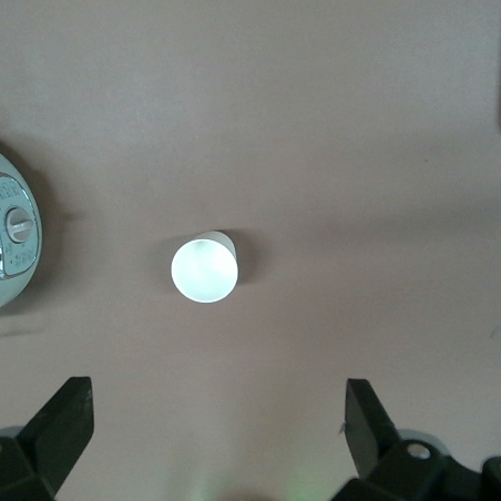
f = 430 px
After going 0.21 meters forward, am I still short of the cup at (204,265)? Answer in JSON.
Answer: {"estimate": true}
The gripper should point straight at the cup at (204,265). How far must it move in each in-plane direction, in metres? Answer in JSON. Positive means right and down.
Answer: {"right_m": -0.038, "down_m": -0.005}
